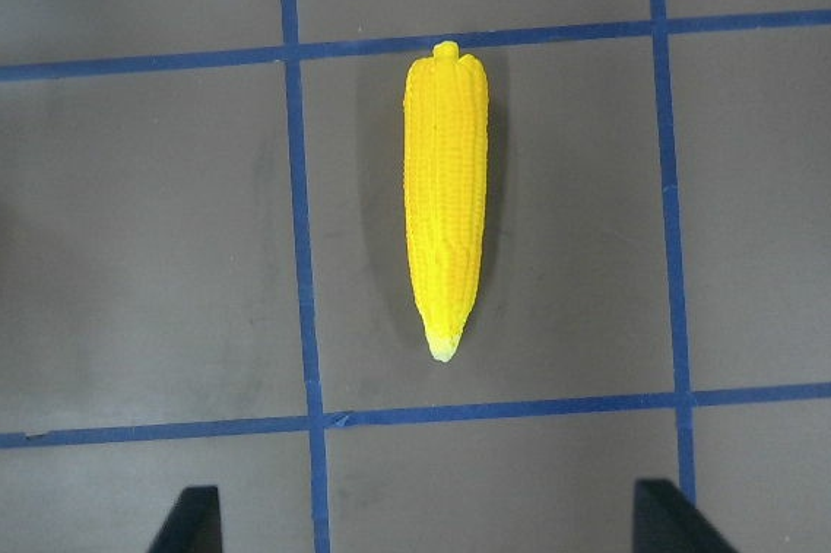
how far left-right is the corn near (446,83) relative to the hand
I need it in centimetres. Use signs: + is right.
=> 2.8
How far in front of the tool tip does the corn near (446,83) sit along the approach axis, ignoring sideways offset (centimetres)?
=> 23.8
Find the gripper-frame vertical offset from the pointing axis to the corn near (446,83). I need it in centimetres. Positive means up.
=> 13.1
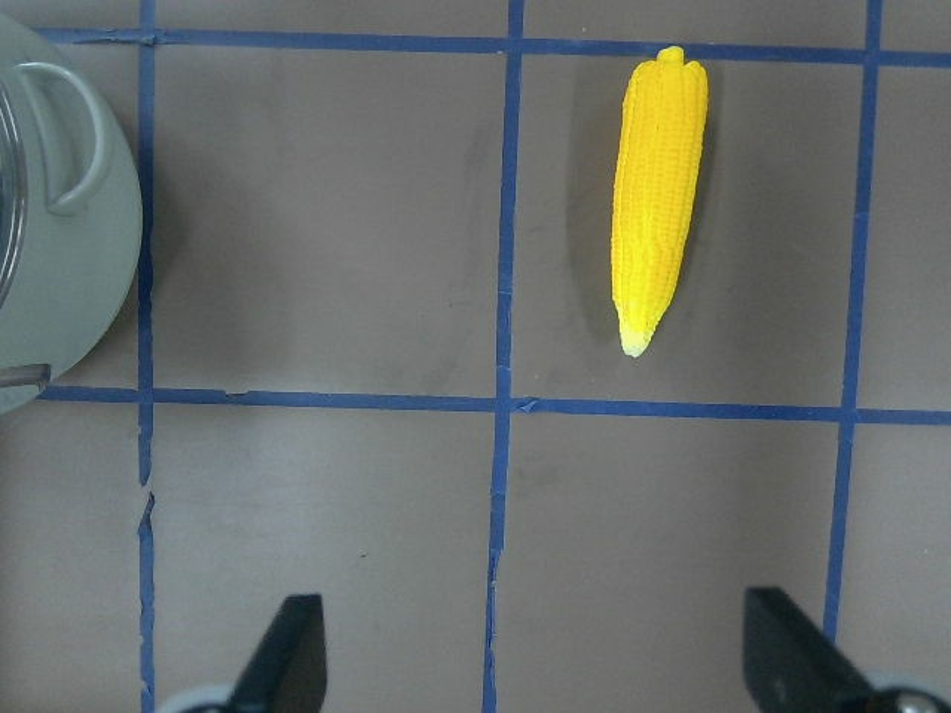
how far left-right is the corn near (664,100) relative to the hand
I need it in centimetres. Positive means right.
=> 9.5
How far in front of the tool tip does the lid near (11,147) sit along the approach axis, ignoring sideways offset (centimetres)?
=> 17.2
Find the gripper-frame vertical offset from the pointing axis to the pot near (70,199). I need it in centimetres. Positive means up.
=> 11.7
